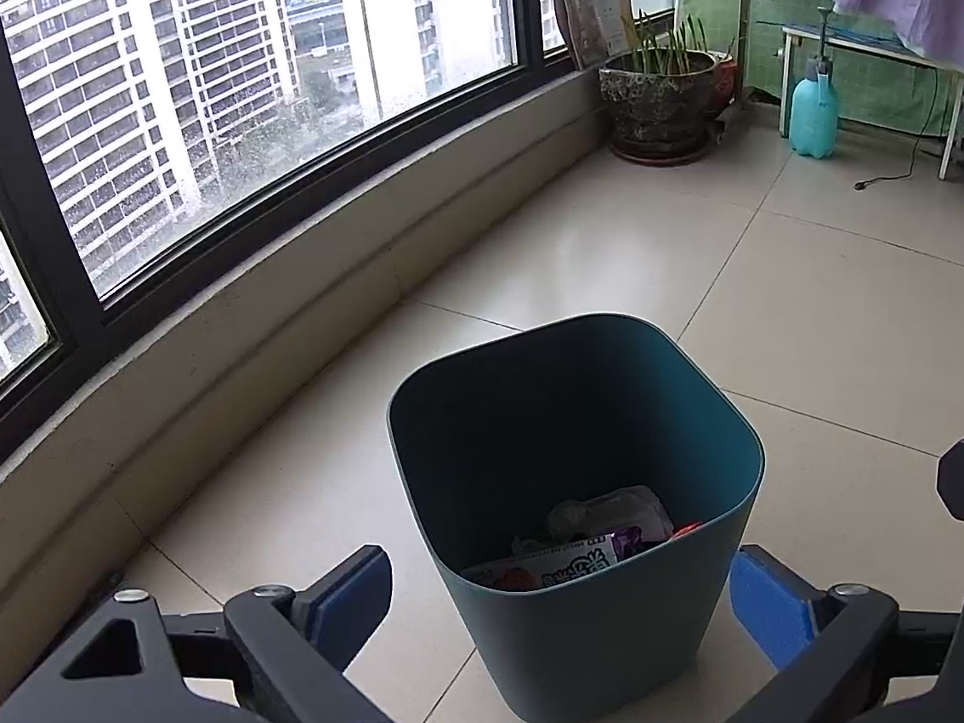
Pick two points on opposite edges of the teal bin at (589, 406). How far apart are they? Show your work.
Actual size ≈ 31.7 cm
Opposite edges: (513, 335), (681, 671)
Size in the image = √((681 - 513)² + (671 - 335)²) = 376 px
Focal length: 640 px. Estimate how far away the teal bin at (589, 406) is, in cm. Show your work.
Depth = focal length × actual size / size in the image = 640 × 31.7 / 376 = 54.0 cm
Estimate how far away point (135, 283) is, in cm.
67.7
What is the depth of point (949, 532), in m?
0.63
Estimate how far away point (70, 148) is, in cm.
55.8
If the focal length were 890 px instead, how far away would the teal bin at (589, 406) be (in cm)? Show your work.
Depth = focal length × actual size / size in the image = 890 × 31.7 / 376 = 75.0 cm
